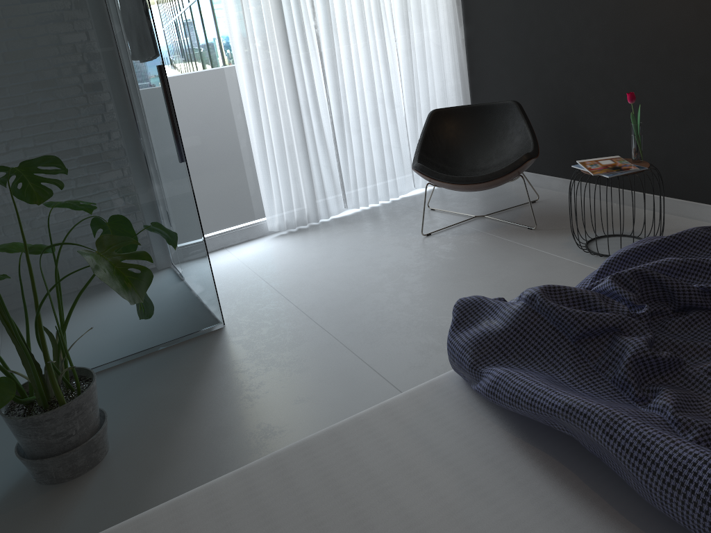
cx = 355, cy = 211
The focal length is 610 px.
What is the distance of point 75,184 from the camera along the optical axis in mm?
2583

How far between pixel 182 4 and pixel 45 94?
5.28ft

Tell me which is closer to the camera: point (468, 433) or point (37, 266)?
point (468, 433)

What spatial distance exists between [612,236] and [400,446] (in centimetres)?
246

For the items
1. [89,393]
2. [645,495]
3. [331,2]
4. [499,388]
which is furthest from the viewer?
[331,2]

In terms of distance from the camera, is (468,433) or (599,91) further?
(599,91)

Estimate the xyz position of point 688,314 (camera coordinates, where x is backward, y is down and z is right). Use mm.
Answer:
(-1412, 237, 766)

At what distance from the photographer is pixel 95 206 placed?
2451 mm

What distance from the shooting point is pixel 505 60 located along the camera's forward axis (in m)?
4.41

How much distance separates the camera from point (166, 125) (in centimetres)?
271

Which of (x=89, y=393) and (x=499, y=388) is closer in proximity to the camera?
(x=499, y=388)

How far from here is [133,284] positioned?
1778 mm

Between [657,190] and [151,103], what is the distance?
2.83 metres

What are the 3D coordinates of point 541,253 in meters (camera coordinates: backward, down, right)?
(-3.29, 0.22, 1.00)

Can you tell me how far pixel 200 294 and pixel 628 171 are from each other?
84.3 inches

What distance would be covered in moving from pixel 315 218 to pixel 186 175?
1.68 m

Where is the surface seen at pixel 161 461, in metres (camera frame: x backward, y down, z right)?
(-2.08, 0.85, -0.66)

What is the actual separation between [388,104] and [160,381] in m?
2.68

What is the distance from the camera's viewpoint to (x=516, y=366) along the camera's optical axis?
52.8 inches

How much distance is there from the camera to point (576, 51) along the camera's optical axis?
12.6 ft

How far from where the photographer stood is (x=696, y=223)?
3.36m

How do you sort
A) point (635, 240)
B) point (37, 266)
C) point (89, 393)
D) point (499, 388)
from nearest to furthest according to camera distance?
1. point (499, 388)
2. point (89, 393)
3. point (37, 266)
4. point (635, 240)

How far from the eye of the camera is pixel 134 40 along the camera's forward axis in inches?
102
